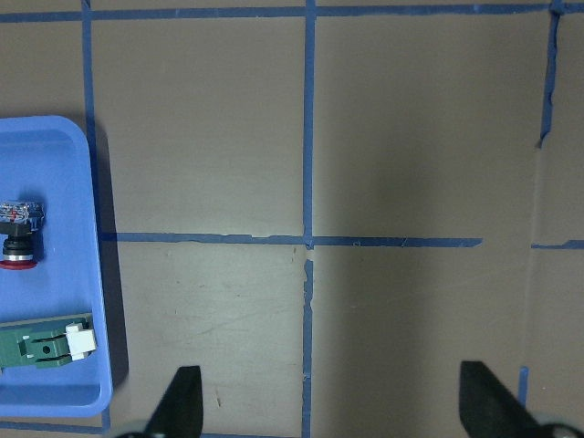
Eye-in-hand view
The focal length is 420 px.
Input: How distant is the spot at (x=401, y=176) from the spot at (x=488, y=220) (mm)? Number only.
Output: 104
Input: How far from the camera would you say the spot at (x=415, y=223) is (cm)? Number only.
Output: 45.4
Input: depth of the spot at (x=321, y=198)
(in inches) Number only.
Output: 18.0
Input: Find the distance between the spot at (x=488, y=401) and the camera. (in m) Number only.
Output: 0.123
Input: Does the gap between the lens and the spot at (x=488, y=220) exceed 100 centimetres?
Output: no
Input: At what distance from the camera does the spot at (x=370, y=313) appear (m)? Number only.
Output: 0.470
